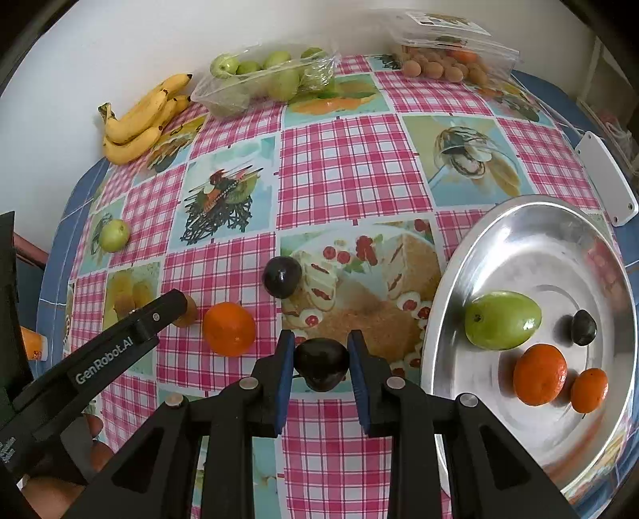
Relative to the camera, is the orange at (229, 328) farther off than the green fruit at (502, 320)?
Yep.
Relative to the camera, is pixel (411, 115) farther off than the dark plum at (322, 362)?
Yep.
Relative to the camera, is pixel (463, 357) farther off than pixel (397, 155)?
Nope.
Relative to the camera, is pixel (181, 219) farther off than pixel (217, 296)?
Yep.
